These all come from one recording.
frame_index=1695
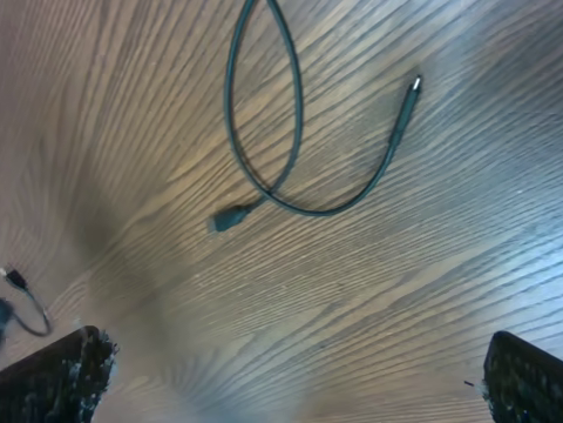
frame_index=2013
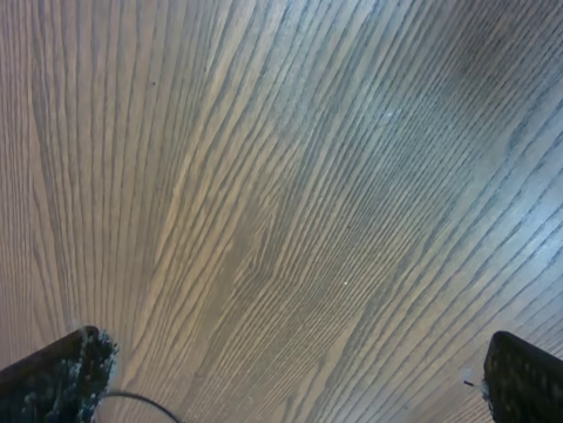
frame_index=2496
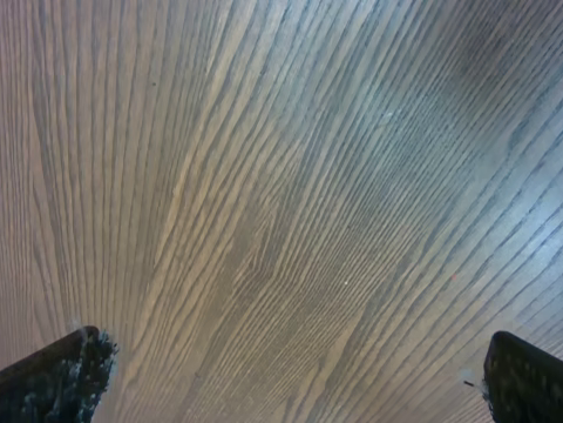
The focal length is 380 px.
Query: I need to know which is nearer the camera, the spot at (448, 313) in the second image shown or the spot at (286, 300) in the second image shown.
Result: spot at (448, 313) in the second image shown
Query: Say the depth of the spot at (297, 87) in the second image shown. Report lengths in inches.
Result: 8.5
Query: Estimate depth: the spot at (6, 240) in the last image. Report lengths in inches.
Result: 15.1
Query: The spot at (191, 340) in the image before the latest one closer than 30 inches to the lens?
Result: Yep.
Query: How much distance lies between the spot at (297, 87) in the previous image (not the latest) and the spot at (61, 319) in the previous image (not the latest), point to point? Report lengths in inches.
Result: 14.7
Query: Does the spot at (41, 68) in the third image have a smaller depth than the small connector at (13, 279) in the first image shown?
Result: Yep.
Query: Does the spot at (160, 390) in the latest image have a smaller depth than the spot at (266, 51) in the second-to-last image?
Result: Nope.
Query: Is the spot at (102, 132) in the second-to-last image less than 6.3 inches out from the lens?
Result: Nope.
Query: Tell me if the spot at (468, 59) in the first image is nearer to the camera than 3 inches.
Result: Nope.
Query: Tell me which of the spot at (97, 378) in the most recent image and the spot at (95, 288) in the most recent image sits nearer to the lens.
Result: spot at (97, 378) in the most recent image
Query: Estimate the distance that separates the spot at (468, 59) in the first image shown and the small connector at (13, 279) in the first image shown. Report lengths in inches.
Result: 26.6
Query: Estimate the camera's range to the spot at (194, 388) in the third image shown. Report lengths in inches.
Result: 16.3
